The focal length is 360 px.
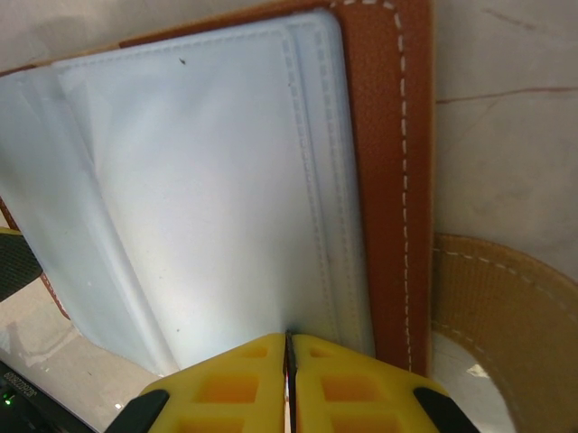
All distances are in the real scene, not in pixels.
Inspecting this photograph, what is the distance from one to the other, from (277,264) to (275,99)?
3.5 cm

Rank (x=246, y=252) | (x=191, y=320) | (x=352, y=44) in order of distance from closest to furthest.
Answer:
(x=352, y=44)
(x=246, y=252)
(x=191, y=320)

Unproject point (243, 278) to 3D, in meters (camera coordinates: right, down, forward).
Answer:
(-0.010, 0.014, 0.084)

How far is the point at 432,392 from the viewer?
0.199ft

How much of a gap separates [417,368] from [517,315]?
26 millimetres

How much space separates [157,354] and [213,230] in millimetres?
66

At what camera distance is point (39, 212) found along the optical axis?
0.364ft

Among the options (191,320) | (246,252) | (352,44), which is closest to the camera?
(352,44)

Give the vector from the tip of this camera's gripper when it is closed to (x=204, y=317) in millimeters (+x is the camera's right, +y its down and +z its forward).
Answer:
(-24, -7, 6)

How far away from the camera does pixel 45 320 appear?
0.688 ft

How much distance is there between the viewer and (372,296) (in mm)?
73

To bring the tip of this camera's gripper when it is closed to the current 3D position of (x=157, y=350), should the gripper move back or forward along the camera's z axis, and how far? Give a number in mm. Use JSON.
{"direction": "forward", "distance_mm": 27}

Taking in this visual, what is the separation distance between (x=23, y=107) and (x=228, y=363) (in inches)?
3.22

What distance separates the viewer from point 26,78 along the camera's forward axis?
8.4 cm

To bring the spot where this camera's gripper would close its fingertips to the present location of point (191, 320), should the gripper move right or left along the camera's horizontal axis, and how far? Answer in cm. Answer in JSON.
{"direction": "left", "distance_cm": 2.9}

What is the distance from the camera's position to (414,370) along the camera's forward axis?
0.08m

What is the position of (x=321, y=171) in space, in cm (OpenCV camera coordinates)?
(0.7, -0.8, 6.3)

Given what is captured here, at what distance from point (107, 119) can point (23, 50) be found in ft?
0.16

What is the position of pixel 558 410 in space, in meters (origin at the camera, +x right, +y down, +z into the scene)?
(0.050, 0.035, 0.064)

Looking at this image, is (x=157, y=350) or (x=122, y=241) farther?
(x=157, y=350)

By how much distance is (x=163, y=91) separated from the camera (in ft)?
0.23

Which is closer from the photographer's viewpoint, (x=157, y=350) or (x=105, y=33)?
(x=105, y=33)

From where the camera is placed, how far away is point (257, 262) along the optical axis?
0.261 ft

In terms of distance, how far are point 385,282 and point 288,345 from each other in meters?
0.03

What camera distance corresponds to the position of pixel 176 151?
0.07 m

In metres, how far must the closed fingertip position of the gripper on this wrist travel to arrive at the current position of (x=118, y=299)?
0.06

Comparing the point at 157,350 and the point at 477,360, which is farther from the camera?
the point at 157,350
